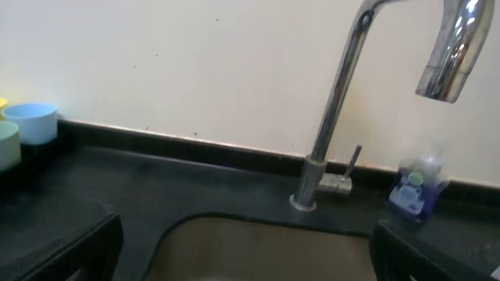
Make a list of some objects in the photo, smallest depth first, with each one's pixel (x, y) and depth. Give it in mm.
1. metal sink: [205, 249], 369 mm
2. black tray: [35, 159], 424 mm
3. light blue cup: [37, 122], 437 mm
4. soap bottle: [418, 184], 469 mm

